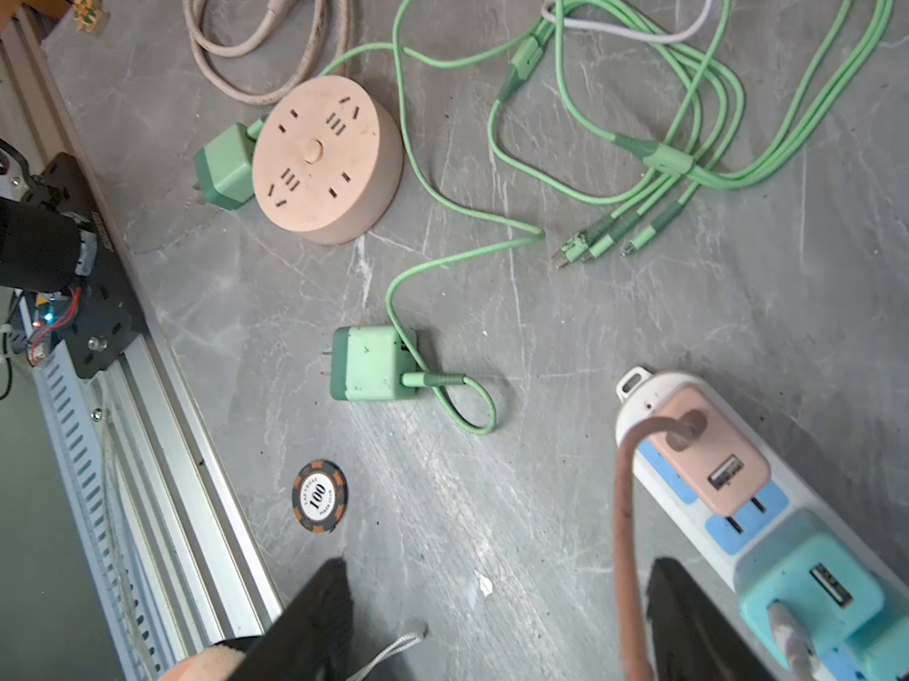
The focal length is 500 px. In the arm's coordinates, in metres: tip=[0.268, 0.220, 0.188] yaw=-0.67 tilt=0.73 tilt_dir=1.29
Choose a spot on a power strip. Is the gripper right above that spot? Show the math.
Power strip: at (849, 576)
Going straight down, the gripper lands at: (611, 478)
Offset right in the picture ≈ 0.083 m
Offset up in the picture ≈ -0.017 m
Picture right, in the arm's axes = (cos(yaw), sin(yaw)) = (cos(-0.67), sin(-0.67)) = (0.784, -0.621)
Picture up, in the arm's axes = (-sin(yaw), cos(yaw)) = (0.621, 0.784)
Move = offset right × picture right + offset up × picture up = 0.083 × (0.784, -0.621) + (-0.017) × (0.621, 0.784) = (0.055, -0.065) m
Target = tip + move = (0.268, 0.220) + (0.055, -0.065) = (0.323, 0.155) m
Distance to move = √(0.055² + (-0.065)²) = 0.085 m
Lined up (within 0.02 m)? 0.085 ≥ 0.02, so no
